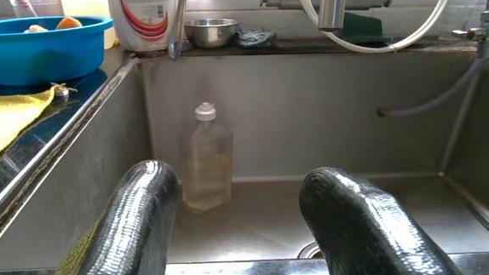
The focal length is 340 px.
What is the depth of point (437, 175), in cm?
61.0
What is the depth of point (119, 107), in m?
0.39
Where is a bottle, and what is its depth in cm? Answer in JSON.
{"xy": [205, 159], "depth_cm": 50.9}
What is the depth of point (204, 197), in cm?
53.7
